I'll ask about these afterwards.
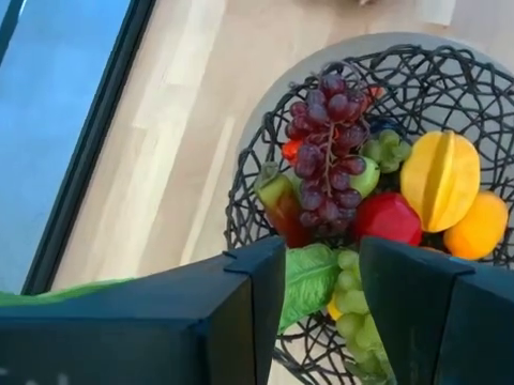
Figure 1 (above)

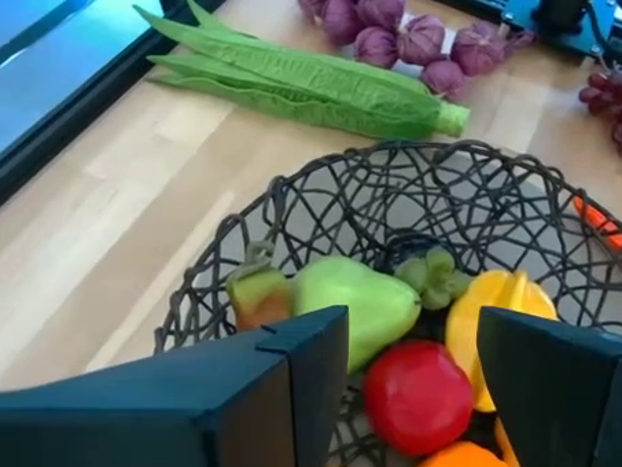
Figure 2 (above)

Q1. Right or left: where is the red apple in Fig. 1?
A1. Right

